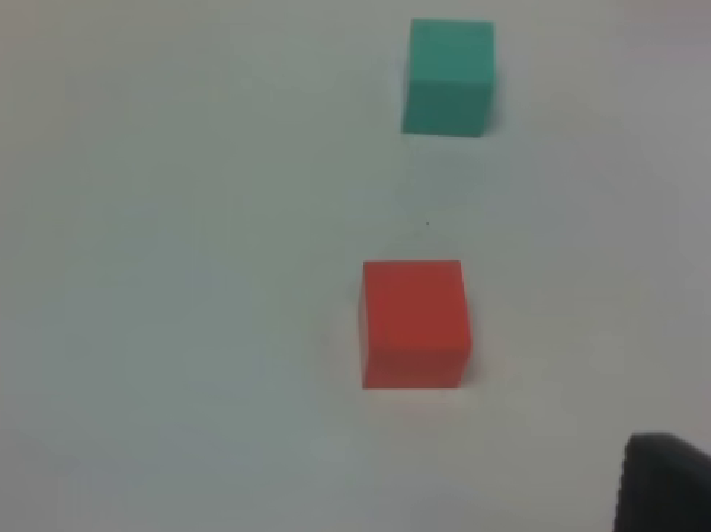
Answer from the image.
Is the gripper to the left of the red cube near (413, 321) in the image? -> yep
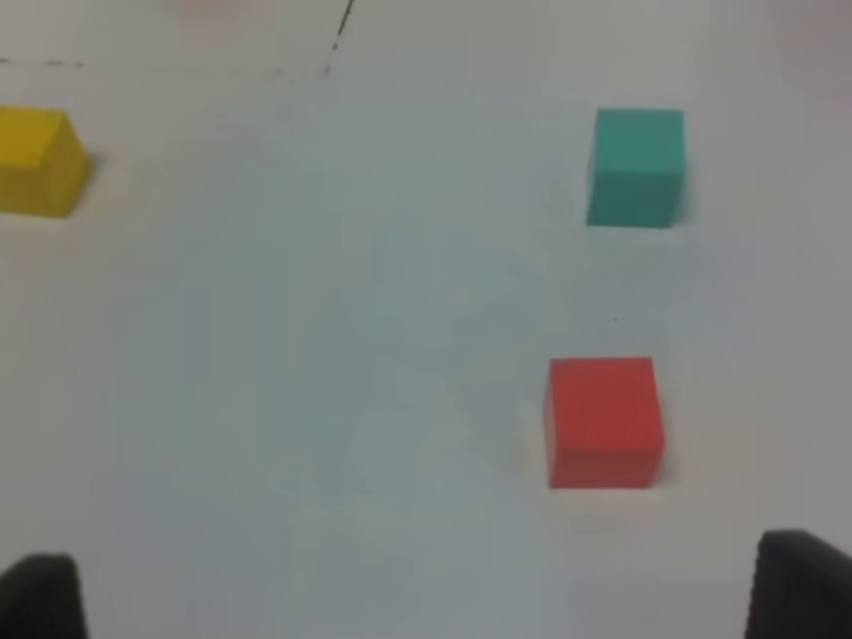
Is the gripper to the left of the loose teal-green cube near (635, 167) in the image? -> yep
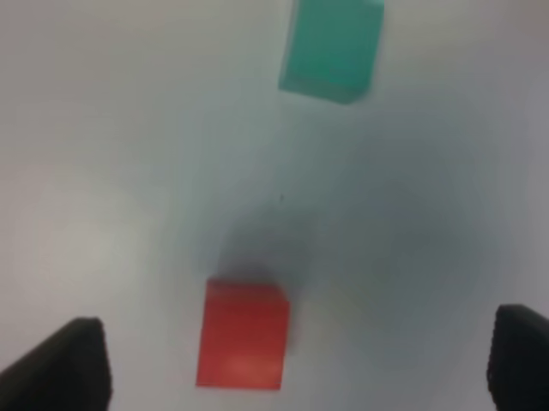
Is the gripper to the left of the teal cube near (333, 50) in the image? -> yep
